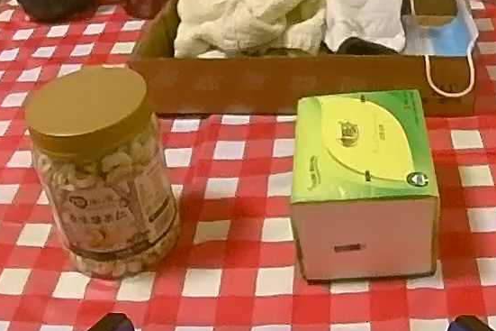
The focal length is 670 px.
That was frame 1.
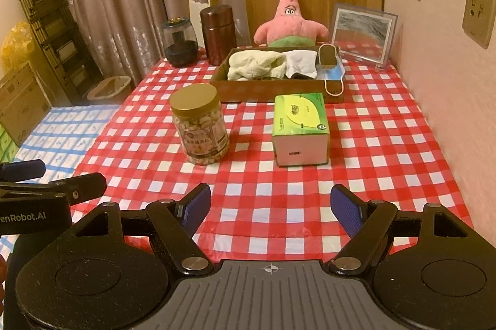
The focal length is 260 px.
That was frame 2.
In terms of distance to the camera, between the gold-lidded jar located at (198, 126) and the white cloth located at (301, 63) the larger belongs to the white cloth.
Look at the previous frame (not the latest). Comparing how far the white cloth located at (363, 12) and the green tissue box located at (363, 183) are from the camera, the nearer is the green tissue box.
